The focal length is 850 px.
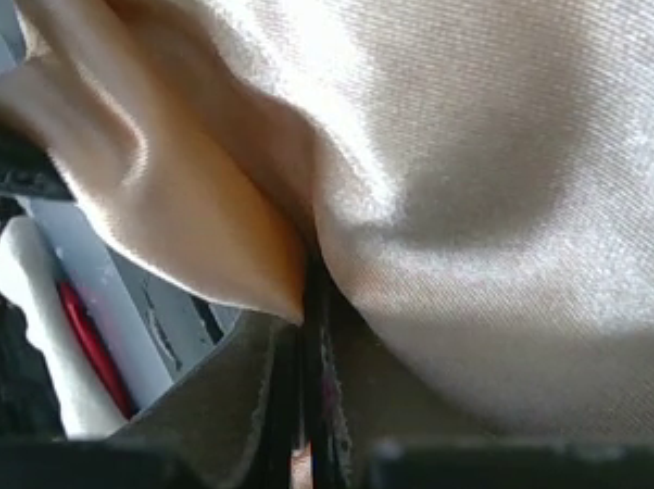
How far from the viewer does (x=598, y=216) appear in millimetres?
78

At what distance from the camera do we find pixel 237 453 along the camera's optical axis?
7.4 centimetres

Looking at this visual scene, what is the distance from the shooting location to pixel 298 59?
0.094 m

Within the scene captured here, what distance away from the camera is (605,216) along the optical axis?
78 millimetres

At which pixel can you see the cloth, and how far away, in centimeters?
(605, 35), 6.7 centimeters

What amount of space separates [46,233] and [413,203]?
0.653 meters

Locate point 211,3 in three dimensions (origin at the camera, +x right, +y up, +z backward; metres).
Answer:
(-0.014, 0.028, -0.098)

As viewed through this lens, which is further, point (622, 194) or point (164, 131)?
point (164, 131)

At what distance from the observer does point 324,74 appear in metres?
0.092

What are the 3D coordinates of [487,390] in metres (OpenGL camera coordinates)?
(0.018, -0.016, -0.098)

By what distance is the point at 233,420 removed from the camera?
0.083m

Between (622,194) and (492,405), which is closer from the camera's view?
(622,194)

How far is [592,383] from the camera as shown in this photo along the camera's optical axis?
88 mm

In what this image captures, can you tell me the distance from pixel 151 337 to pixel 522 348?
1.090ft

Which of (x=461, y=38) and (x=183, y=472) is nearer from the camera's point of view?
(x=183, y=472)

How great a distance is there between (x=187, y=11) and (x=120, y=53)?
0.49 inches

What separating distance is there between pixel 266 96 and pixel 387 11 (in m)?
0.027

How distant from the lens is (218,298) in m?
0.114
